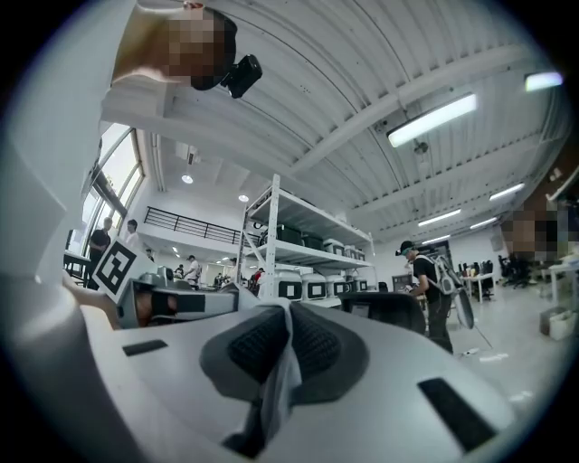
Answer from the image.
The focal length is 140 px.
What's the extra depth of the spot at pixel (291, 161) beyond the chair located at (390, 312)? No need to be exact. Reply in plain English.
Measured from the camera, the spot at pixel (291, 161) sits behind the chair located at (390, 312) by 5ft.

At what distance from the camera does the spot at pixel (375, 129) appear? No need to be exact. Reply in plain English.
The z-distance from the camera to the spot at pixel (375, 129) is 4ft.

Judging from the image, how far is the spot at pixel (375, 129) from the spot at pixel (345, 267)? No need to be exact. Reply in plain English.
Taking depth into account, the spot at pixel (375, 129) and the spot at pixel (345, 267) are 7ft apart.

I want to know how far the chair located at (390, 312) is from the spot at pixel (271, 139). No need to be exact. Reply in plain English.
The spot at pixel (271, 139) lies at a distance from the chair located at (390, 312) of about 7ft.

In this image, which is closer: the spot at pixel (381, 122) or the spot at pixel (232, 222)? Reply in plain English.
Comparing how far the spot at pixel (381, 122) and the spot at pixel (232, 222) are from the camera, the nearer is the spot at pixel (381, 122).

